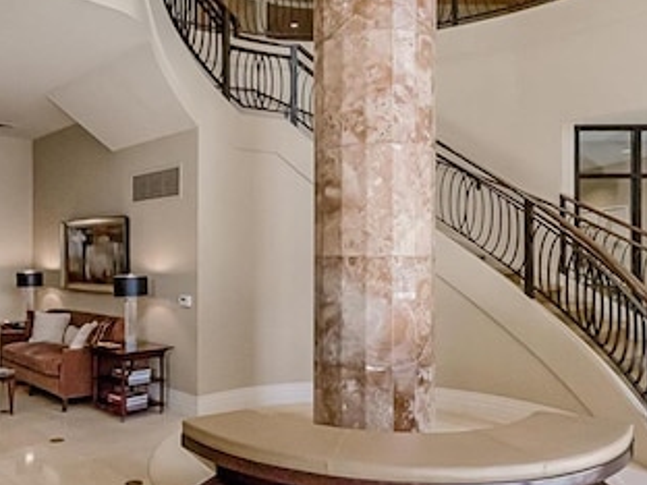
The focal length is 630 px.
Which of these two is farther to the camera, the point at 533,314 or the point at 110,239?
the point at 110,239

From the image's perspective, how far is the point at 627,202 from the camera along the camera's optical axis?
810cm

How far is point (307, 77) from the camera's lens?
826 cm

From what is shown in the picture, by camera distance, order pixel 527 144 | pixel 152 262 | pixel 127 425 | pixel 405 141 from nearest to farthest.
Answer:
pixel 405 141 → pixel 127 425 → pixel 152 262 → pixel 527 144

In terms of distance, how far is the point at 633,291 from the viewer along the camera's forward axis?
5.01m

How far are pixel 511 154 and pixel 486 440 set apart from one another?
5.11 meters

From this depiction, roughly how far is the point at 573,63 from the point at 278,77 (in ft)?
11.4

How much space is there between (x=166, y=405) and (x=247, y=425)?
2996 millimetres

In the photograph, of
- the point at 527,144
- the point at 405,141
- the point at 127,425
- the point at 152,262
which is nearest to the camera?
the point at 405,141

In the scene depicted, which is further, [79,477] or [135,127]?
[135,127]

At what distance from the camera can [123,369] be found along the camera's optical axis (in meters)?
5.94

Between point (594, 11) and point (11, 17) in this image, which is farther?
point (594, 11)

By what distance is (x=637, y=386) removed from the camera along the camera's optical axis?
18.0 ft

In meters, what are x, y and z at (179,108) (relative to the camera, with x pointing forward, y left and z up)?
(5.93, 1.41, 1.29)

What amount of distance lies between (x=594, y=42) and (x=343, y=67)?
14.7ft

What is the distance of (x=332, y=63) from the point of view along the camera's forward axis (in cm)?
396

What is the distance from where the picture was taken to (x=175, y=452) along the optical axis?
4841 mm

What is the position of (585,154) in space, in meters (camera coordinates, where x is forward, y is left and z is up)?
(8.06, -3.04, 1.04)

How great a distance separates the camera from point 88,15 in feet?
14.7

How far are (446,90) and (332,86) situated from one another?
15.2 feet

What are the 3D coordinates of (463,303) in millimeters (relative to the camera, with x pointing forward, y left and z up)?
(6433, -1321, -607)

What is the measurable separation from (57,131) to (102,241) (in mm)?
2198

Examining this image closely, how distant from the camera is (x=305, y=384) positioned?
6832 mm
